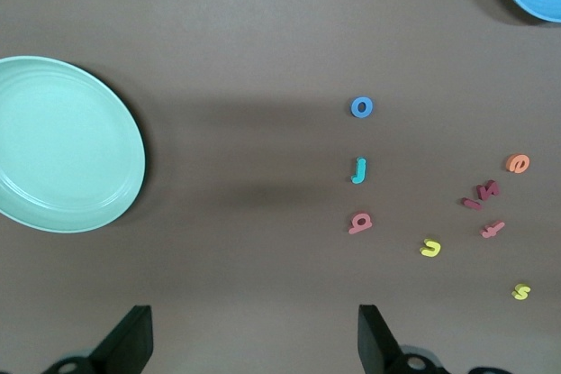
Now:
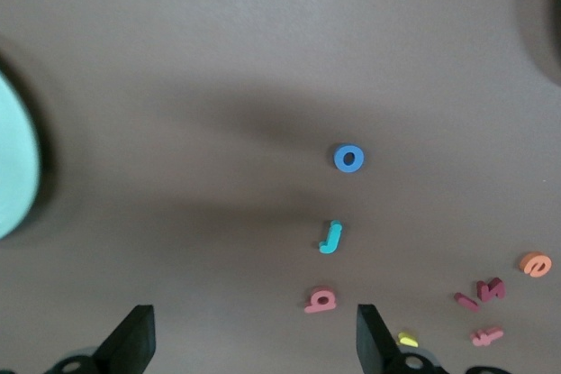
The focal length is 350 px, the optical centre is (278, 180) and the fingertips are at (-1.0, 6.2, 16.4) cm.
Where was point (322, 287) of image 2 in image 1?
[359, 211]
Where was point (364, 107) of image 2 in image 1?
[366, 67]
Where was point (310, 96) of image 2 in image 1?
[325, 67]
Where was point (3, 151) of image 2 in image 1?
[116, 152]
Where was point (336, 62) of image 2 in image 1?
[340, 38]
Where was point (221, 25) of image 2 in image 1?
[255, 28]
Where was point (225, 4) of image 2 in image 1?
[255, 13]
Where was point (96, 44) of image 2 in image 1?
[171, 60]
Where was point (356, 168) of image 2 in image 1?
[368, 113]
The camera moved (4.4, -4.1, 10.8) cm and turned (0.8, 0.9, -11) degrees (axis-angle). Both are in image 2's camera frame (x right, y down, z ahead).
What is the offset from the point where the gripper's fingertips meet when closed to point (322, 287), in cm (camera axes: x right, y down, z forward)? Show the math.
Same point in image 1: (359, 211)
Lens distortion: small
With the camera's turn undone = (359, 211) rotated by (-0.8, -0.9, 11) degrees = (346, 230)
Parallax in y = 230 - 287 = -57 px
Pixels from centre = 230 - 180 = 50 px
Depth = (focal length * move down - pixels from centre * move ahead) / parallax = (350 * (-4.1) - 50 * 10.8) / (-57) = (-1435 - 540) / (-57) = -1975 / (-57) = 34.6 cm
Right of the camera = (x - centre x) * depth / focal length = (322 - 278) * 34.6 / 350 = 4.3 cm
Down from the camera = (y - centre y) * depth / focal length = (287 - 180) * 34.6 / 350 = 10.6 cm
From the fingertips = (right, down, depth) - fingertips = (4.3, 10.6, 34.6) - (-1.0, 6.2, 16.4) = (5.3, 4.4, 18.2) cm
Between the fingers? no
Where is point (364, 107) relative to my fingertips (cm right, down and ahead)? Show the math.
Same point in image 1: (366, 67)
Lens distortion: small
With the camera's turn undone = (366, 67) rotated by (-0.8, -0.9, 11) degrees = (379, 91)
Parallax in y = 91 - 107 = -16 px
Pixels from centre = 91 - 180 = -89 px
Depth = (focal length * move down - pixels from centre * move ahead) / parallax = (350 * (-4.1) - (-89) * 10.8) / (-16) = (-1435 - (-961.2)) / (-16) = -473.8 / (-16) = 29.6 cm
Right of the camera = (x - centre x) * depth / focal length = (364 - 278) * 29.6 / 350 = 7.3 cm
Down from the camera = (y - centre y) * depth / focal length = (107 - 180) * 29.6 / 350 = -6.2 cm
From the fingertips = (right, down, depth) - fingertips = (7.3, -6.2, 29.6) - (-1.0, 6.2, 16.4) = (8.3, -12.4, 13.2) cm
Between the fingers? no
